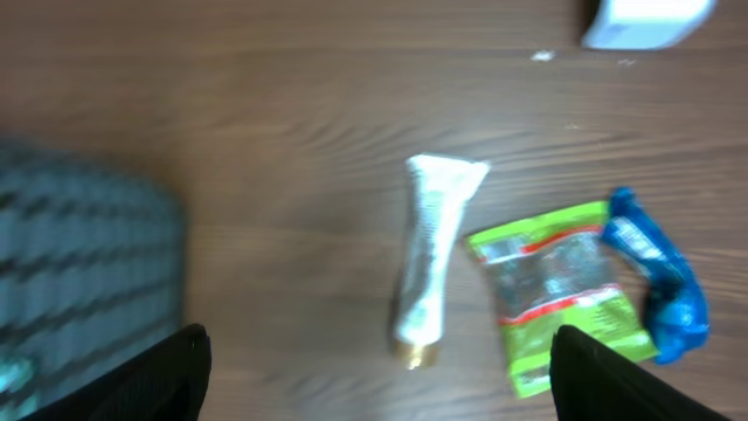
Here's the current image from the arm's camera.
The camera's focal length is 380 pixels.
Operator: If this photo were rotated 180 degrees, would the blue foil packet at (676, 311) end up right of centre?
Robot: No
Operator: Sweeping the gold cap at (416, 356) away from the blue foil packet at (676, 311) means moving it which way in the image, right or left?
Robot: Left
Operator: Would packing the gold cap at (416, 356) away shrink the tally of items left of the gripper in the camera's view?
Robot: No
